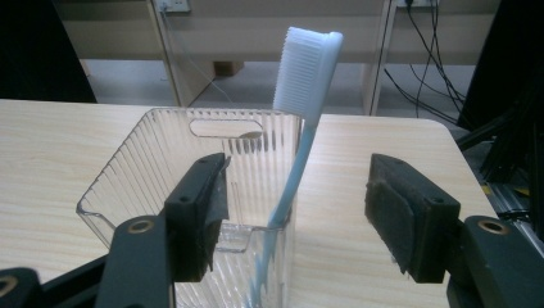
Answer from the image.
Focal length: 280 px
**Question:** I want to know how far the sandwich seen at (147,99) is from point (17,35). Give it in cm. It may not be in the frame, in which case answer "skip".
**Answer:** skip

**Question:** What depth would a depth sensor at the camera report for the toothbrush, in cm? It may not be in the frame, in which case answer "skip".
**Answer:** 9.9 cm

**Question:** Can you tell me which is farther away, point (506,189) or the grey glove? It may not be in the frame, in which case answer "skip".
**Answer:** skip

